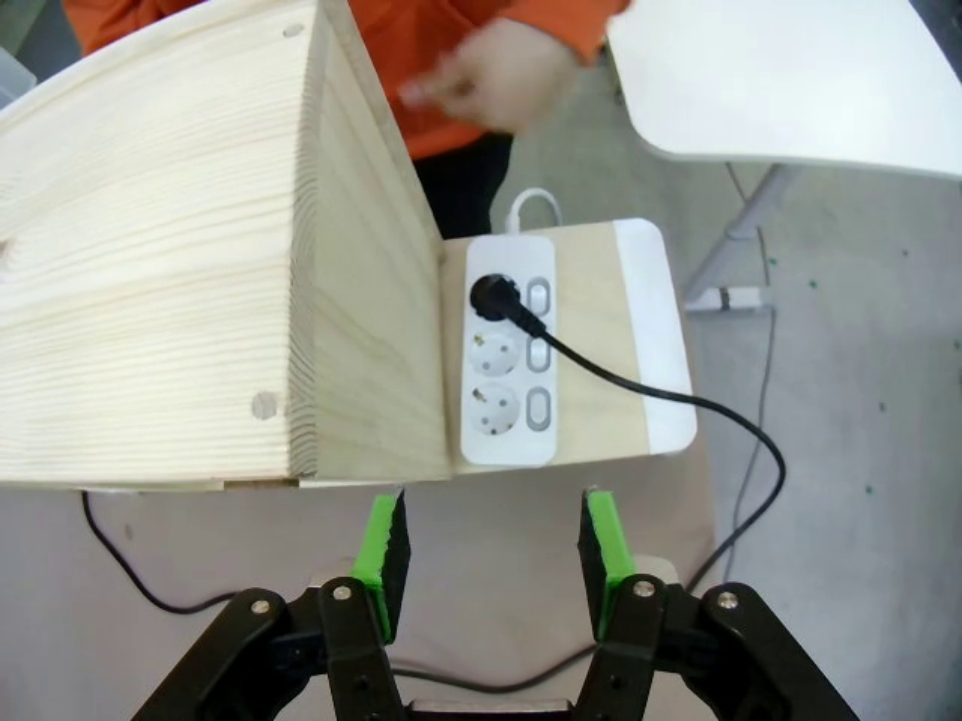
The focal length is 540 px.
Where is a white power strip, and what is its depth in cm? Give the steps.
Location: (508, 368)
Edge pixels: (508, 464), (513, 234)
Size in pixels = sqrt((513 - 508)**2 + (464 - 234)**2) = 230 px
Real size ~ 17.7 cm
Distance = focal length * real size / size in pixels = 540 * 17.7 / 230 = 41.6 cm
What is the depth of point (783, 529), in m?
1.244
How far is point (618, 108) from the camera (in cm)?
157.8
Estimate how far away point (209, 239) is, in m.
0.154
